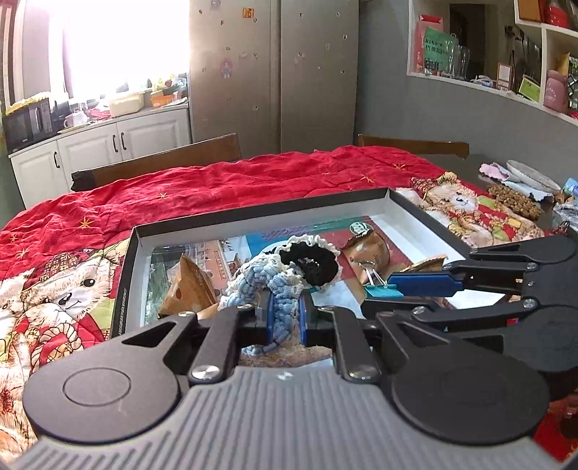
From the lens, pixel (255, 115) is about 1243 mm away.
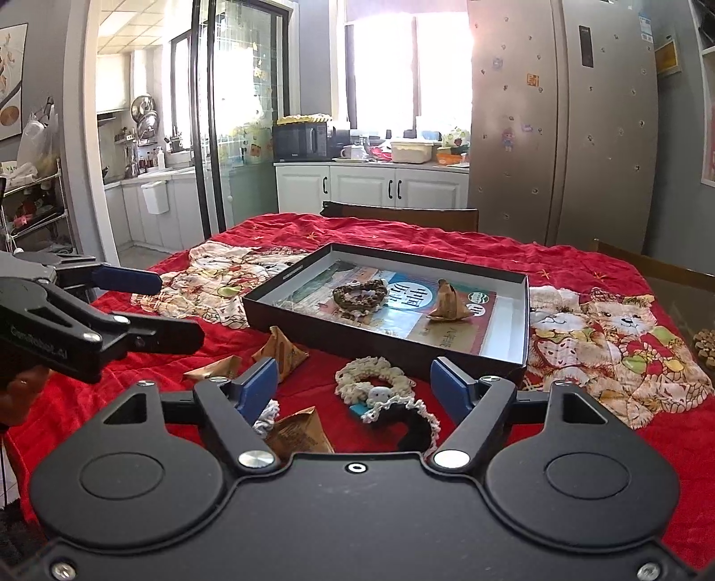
From the lens, pixel (264, 123) is about 2195 mm away.
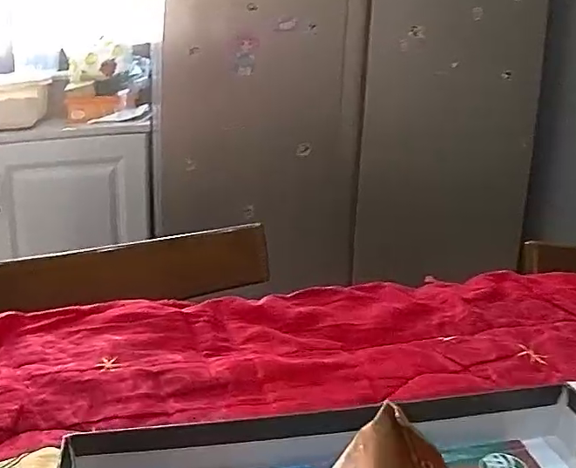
From the lens, pixel (143, 62) is about 1847 mm away.
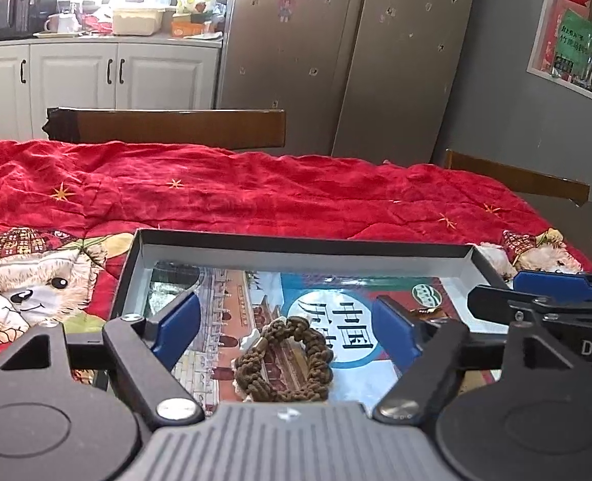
From the lens, pixel (1, 244) is about 276 mm away.
